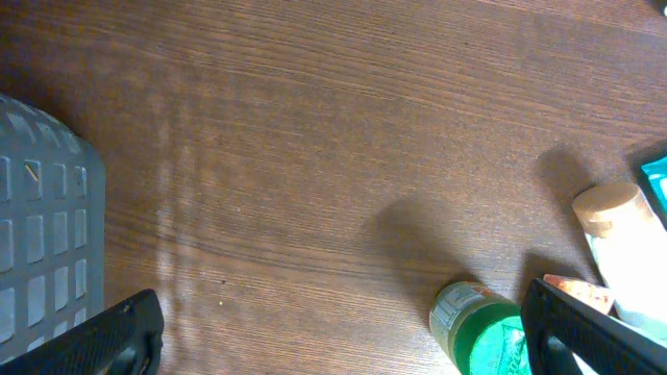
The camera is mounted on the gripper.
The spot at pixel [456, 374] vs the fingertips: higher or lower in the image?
lower
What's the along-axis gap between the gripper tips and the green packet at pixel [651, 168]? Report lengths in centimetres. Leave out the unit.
21.0
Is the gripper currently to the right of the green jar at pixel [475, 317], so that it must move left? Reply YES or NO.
NO
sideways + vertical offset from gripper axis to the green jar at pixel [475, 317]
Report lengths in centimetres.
right by 10.0, down by 11.4
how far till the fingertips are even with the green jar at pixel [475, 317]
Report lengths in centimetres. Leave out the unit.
10.3
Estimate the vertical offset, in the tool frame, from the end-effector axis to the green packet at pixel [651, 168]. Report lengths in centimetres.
down by 4.5
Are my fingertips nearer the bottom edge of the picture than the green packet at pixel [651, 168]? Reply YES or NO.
YES
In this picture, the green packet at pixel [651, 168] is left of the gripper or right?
right
